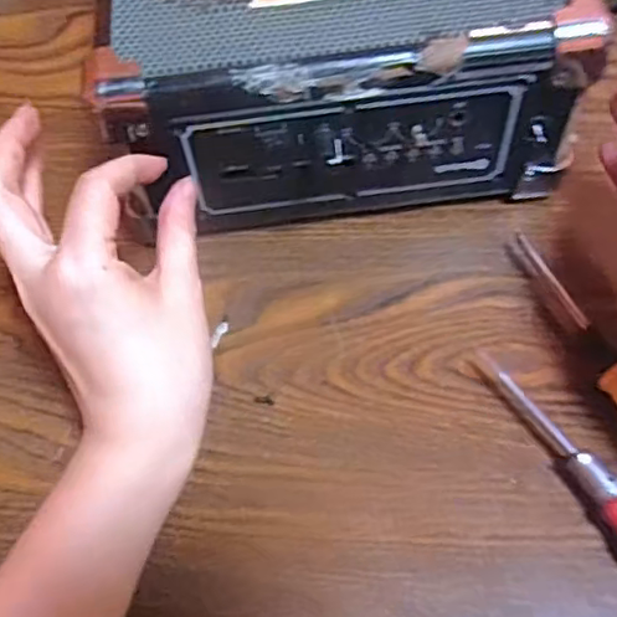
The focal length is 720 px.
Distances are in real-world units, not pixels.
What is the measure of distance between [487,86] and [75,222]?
17.7 cm

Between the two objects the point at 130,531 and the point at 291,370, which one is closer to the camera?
the point at 130,531

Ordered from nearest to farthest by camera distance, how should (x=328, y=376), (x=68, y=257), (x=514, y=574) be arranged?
(x=68, y=257) < (x=514, y=574) < (x=328, y=376)

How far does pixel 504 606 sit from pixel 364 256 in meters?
0.174

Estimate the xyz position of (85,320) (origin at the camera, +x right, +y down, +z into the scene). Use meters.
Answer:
(-0.078, 0.005, 0.250)

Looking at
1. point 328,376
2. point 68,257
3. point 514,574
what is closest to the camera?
point 68,257

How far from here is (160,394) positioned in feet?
0.863

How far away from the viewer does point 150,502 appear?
258 millimetres

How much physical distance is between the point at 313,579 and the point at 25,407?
6.01 inches

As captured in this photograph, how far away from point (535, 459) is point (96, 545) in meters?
0.181

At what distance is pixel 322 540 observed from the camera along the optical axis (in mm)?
291

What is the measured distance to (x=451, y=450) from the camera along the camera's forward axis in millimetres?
308

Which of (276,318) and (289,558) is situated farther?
(276,318)

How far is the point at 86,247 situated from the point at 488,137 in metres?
0.186

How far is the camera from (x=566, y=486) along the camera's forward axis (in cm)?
29.8

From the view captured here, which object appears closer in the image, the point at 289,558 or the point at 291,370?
the point at 289,558

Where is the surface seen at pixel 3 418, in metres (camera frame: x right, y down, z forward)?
(-0.140, 0.051, 0.324)

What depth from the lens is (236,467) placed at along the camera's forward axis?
30.8cm

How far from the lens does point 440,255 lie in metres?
0.362

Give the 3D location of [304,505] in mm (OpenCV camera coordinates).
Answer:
(-2, 84, 299)

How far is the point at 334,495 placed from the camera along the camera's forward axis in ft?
0.986

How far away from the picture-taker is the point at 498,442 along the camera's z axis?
30.9 centimetres

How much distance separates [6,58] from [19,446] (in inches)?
10.13
